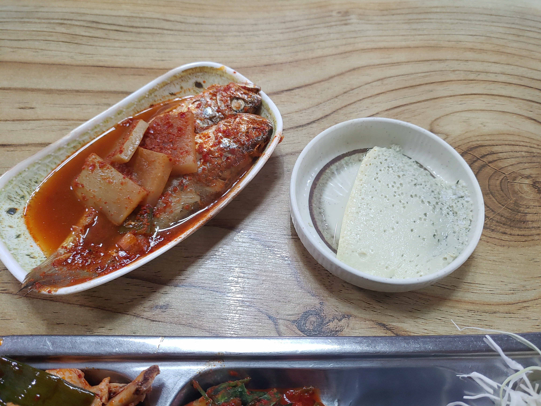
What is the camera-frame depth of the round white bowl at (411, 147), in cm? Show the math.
Edge pixels: (290, 204), (483, 204)
Physical size across the view ~ 12.6 cm
Size in the image = 483 - 290 = 193 px
Focal length ~ 410 px
Distance from the camera = focal length * physical size / size in the image = 410 * 12.6 / 193 = 26.8 cm
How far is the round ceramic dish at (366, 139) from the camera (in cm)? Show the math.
Edge pixels: (290, 204), (484, 204)
Physical size across the view ~ 12.6 cm
Size in the image = 484 - 290 = 194 px
Distance from the camera = focal length * physical size / size in the image = 410 * 12.6 / 194 = 26.6 cm
